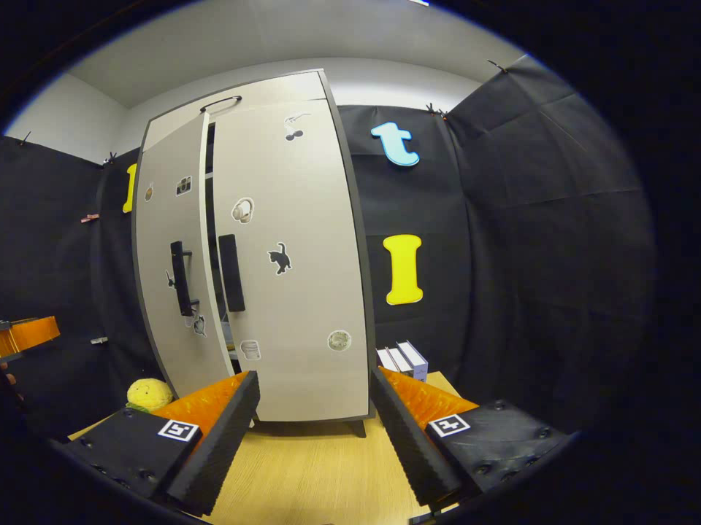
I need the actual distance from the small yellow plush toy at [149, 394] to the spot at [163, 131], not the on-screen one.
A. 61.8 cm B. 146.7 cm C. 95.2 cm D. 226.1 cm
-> C
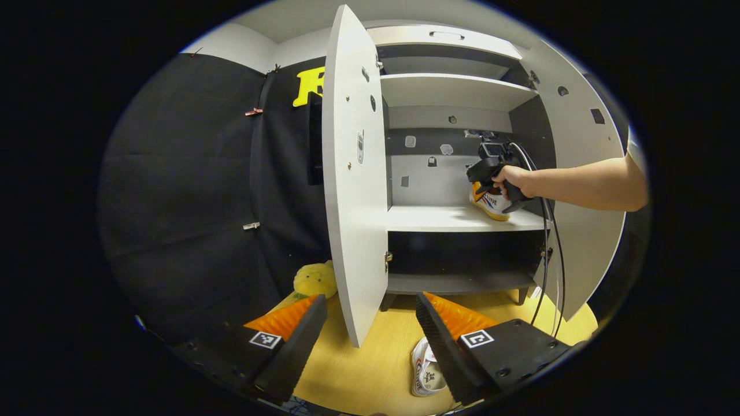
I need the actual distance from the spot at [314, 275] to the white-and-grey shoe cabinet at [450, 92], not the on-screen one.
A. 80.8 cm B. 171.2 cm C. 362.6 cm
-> A
